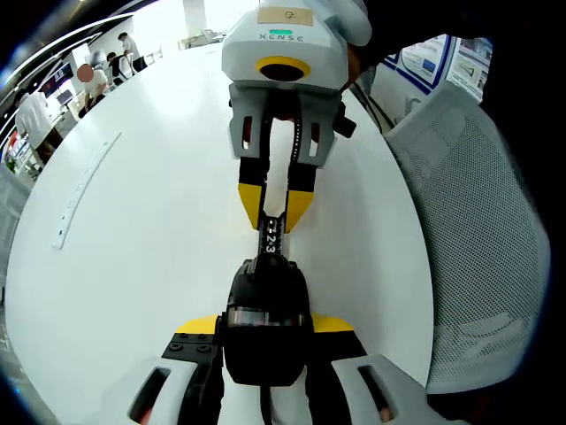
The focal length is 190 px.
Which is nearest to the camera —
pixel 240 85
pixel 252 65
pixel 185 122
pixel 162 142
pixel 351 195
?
pixel 252 65

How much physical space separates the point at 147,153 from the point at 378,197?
371 millimetres

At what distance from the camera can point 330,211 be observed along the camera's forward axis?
0.685 ft

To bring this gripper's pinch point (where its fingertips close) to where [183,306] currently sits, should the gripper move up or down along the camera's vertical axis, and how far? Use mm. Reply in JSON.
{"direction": "down", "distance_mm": 21}

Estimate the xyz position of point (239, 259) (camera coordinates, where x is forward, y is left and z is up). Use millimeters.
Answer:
(180, 33, -34)

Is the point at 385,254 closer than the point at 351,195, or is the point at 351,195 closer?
the point at 385,254

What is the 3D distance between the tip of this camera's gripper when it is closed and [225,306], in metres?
0.07

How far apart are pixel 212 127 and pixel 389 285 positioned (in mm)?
347

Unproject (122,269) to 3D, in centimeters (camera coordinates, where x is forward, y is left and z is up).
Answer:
(16.6, 18.0, -5.3)

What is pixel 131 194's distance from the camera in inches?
8.49

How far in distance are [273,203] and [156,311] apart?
176 mm

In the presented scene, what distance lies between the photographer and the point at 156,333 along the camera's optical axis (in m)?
0.14

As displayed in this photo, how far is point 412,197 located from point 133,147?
52.0 centimetres

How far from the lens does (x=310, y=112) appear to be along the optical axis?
0.12m

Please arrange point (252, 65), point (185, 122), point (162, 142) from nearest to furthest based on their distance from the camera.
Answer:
point (252, 65)
point (162, 142)
point (185, 122)

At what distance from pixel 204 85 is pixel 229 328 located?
1.860 feet

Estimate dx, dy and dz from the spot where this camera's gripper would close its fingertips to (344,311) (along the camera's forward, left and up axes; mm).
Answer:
(43, -65, -25)

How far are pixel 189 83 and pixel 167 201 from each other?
472 mm

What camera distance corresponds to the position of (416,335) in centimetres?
14.0

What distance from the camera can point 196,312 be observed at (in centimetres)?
15.4

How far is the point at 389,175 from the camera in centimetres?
24.3

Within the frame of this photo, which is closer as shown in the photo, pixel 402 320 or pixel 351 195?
pixel 402 320

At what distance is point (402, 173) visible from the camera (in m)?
0.27

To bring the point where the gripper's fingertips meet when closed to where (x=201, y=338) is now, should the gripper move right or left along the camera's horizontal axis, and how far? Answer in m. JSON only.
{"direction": "left", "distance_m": 0.039}

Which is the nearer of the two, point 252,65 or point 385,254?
point 252,65

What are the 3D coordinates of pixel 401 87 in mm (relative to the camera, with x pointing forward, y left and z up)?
(1133, -1254, 1349)

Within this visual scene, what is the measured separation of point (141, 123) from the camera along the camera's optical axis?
1.026ft
